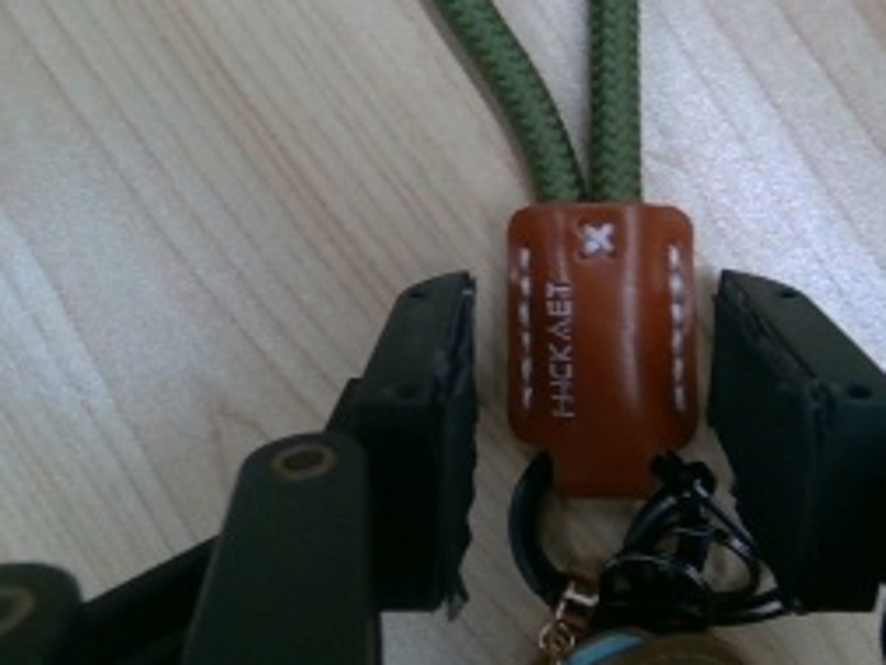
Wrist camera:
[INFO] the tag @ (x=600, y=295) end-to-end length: 4 cm
